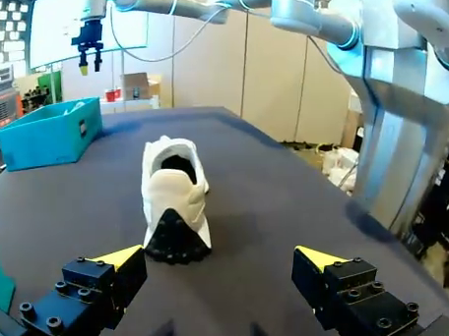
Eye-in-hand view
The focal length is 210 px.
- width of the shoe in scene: 7.6 cm
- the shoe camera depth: 22.1 cm
